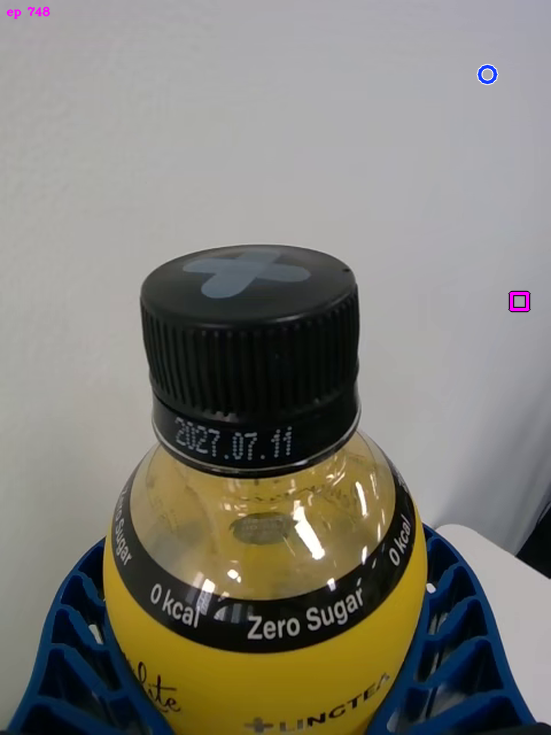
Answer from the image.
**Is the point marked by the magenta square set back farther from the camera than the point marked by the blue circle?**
yes

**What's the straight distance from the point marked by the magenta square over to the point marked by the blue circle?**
roughly 0.265 meters

